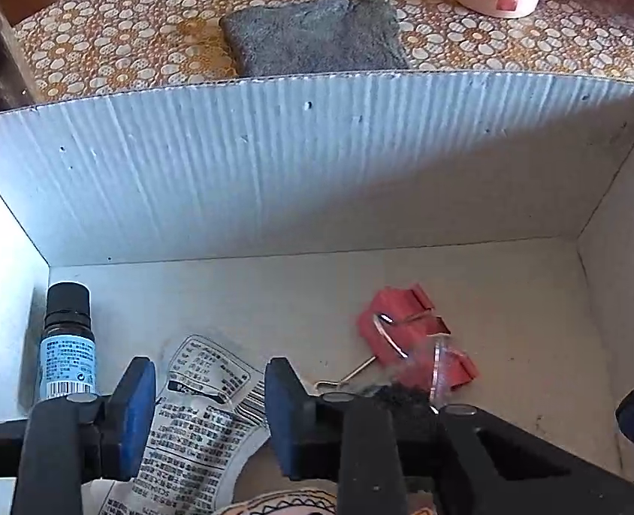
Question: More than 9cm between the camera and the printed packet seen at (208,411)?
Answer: yes

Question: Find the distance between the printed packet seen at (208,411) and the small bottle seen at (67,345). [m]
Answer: 0.07

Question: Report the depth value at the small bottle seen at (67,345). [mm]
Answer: 218

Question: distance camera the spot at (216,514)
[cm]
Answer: 18

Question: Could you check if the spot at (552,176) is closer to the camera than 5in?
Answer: no

